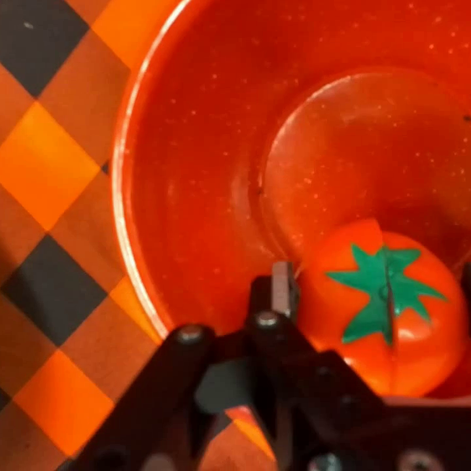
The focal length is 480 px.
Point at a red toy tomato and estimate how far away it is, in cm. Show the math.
Position in the image: (396, 334)
Edge pixels: (312, 254), (458, 363)
Size in pixels = √((458 - 312)² + (363 - 254)²) = 182 px
Physical size ≈ 5.7 cm
Distance from the camera = focal length × physical size / size in pixels = 480 × 5.7 / 182 = 15.0 cm
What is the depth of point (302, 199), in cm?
19.4
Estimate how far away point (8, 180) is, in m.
0.217
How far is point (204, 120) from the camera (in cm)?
17.1
